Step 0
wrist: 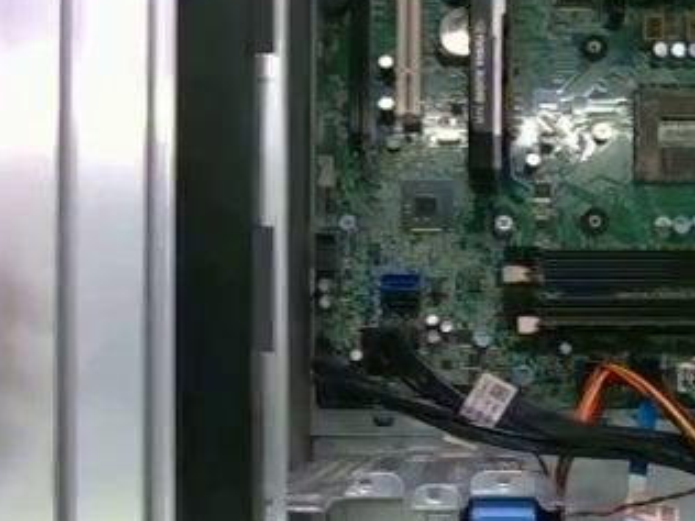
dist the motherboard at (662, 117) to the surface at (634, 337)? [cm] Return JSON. {"answer_cm": 9.5}
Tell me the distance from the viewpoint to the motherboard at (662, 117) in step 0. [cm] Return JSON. {"answer_cm": 36.5}
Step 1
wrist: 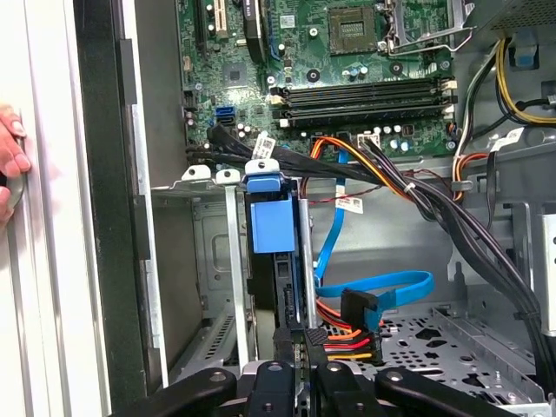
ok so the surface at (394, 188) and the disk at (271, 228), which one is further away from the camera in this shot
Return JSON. {"answer": "surface at (394, 188)"}
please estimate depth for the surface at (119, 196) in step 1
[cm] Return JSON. {"answer_cm": 16.3}
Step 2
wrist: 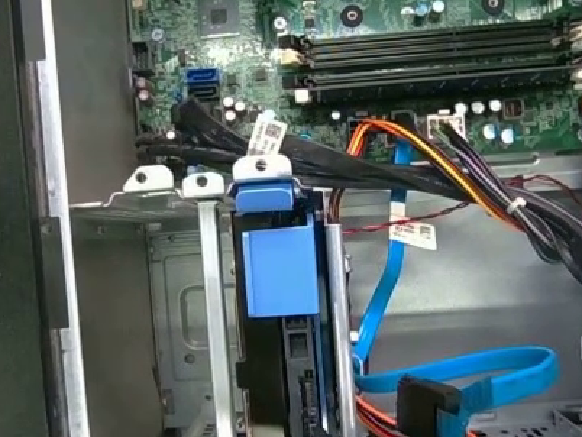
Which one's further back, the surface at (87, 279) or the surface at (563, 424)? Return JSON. {"answer": "surface at (563, 424)"}
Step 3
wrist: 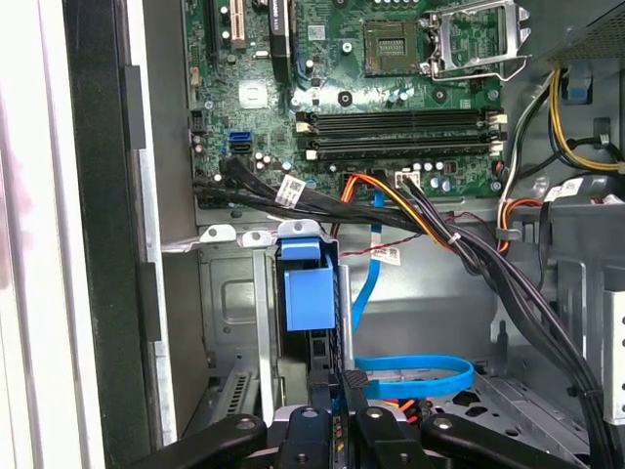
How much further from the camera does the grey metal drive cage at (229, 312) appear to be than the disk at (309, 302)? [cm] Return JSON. {"answer_cm": 15.4}
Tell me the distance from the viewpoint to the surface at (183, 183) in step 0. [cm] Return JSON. {"answer_cm": 22.8}
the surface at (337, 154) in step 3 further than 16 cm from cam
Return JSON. {"answer": true}
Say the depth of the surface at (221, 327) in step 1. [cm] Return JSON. {"answer_cm": 28.6}
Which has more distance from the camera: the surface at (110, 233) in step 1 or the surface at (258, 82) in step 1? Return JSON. {"answer": "surface at (258, 82) in step 1"}
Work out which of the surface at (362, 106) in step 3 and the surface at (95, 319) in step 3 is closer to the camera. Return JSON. {"answer": "surface at (95, 319) in step 3"}
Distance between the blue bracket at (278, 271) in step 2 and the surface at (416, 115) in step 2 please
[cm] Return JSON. {"answer_cm": 16.3}
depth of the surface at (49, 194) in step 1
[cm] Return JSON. {"answer_cm": 34.5}
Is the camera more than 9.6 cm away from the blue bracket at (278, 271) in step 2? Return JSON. {"answer": true}
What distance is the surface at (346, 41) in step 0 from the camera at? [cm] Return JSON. {"answer_cm": 39.0}
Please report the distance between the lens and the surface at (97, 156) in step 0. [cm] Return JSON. {"answer_cm": 42.2}
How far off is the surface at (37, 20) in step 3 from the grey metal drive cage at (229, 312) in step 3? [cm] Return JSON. {"answer_cm": 28.0}
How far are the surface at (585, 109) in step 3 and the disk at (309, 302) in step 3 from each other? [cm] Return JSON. {"answer_cm": 30.8}
